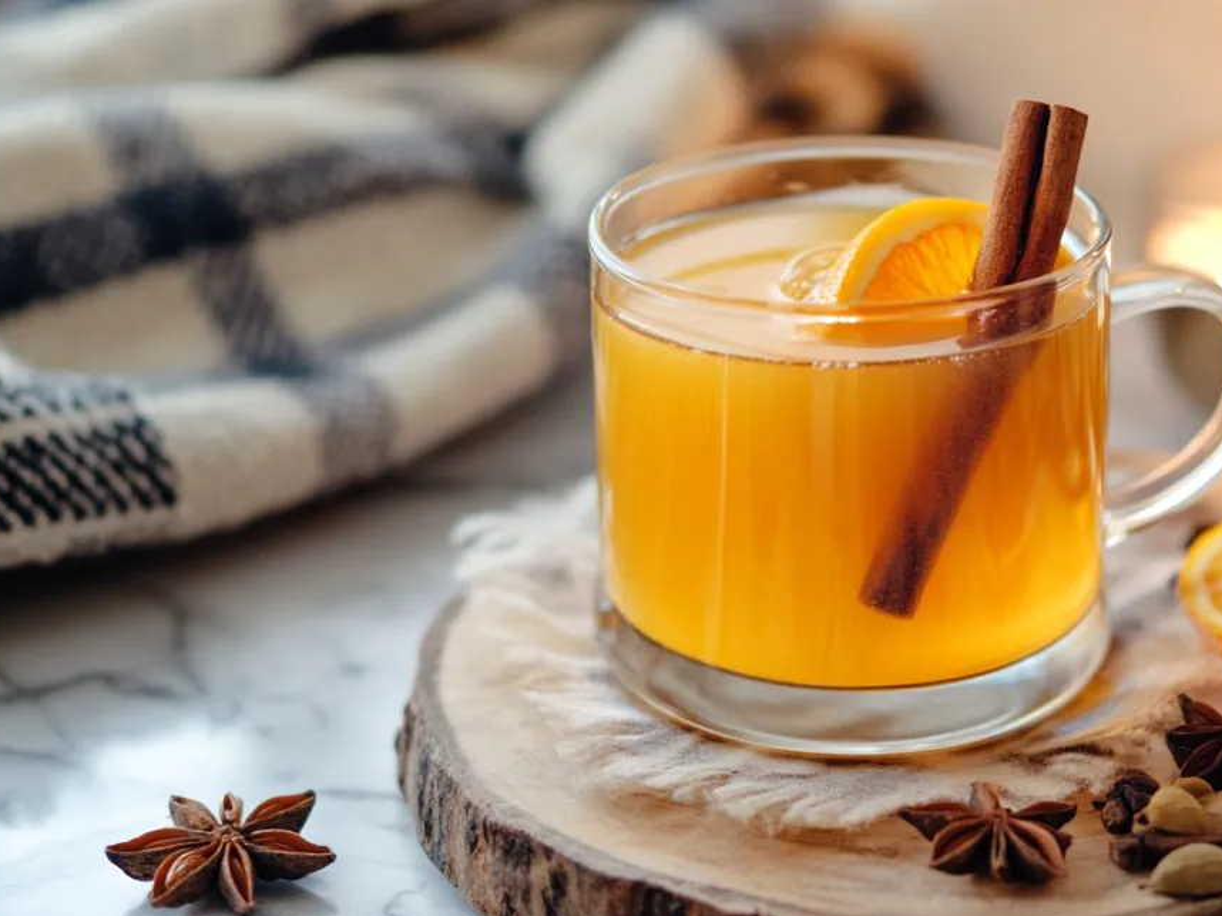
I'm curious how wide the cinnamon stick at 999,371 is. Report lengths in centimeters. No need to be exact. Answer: about 1 centimeter
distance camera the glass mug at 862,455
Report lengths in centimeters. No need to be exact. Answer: about 46 centimeters
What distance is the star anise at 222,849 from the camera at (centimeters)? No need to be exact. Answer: about 48 centimeters
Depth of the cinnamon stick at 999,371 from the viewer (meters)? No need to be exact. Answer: about 0.46 meters
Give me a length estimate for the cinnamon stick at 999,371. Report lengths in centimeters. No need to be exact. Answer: about 9 centimeters
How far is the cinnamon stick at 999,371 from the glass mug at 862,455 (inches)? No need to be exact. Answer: about 1 inch
